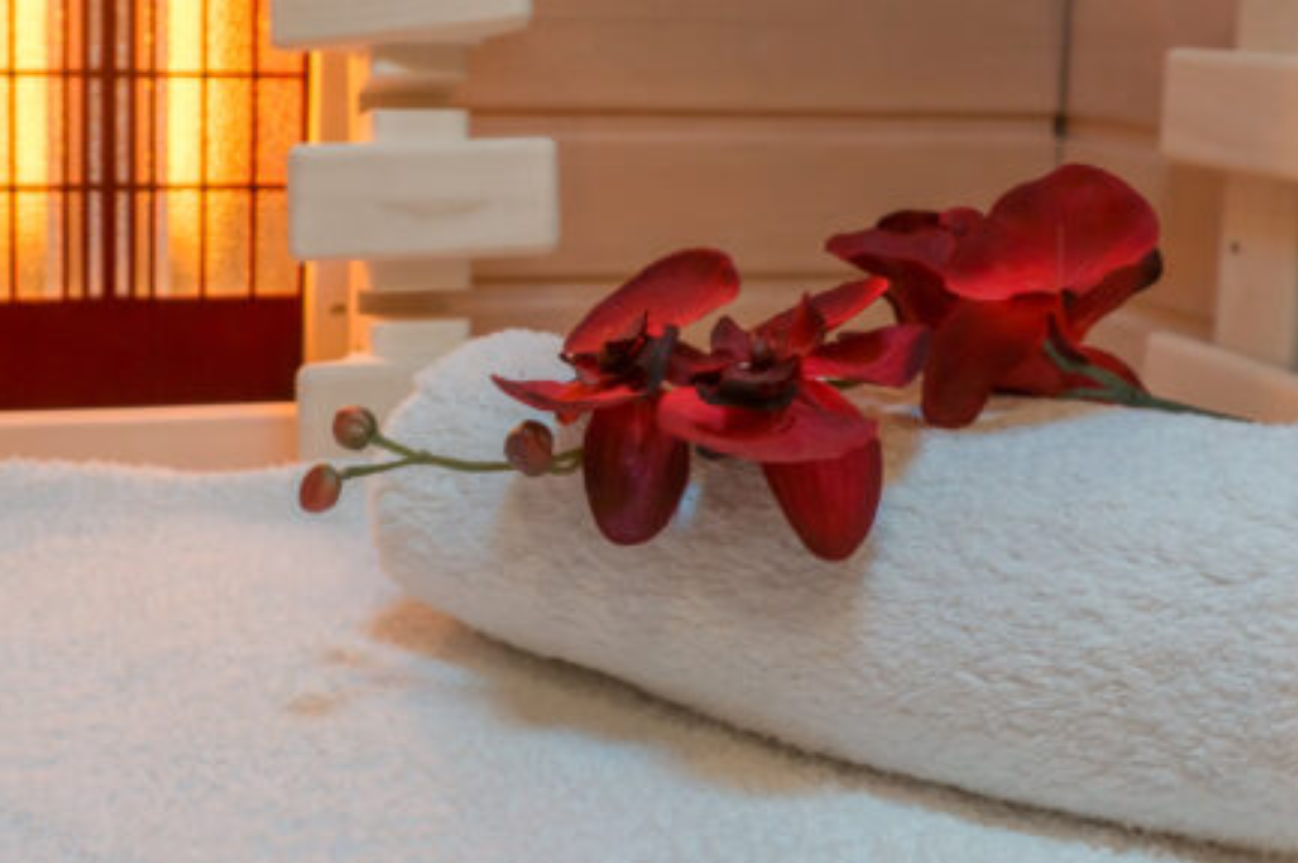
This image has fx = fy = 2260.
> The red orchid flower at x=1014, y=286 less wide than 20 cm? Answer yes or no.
yes
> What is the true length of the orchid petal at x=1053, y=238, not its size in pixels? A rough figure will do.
Measured along its longest side, the orchid petal at x=1053, y=238 is about 7 cm.
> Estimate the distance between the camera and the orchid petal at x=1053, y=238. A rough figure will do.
The depth of the orchid petal at x=1053, y=238 is 71 cm.
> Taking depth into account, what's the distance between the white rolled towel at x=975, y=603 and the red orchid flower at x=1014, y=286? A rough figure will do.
From the white rolled towel at x=975, y=603 to the red orchid flower at x=1014, y=286 it is 11 cm.
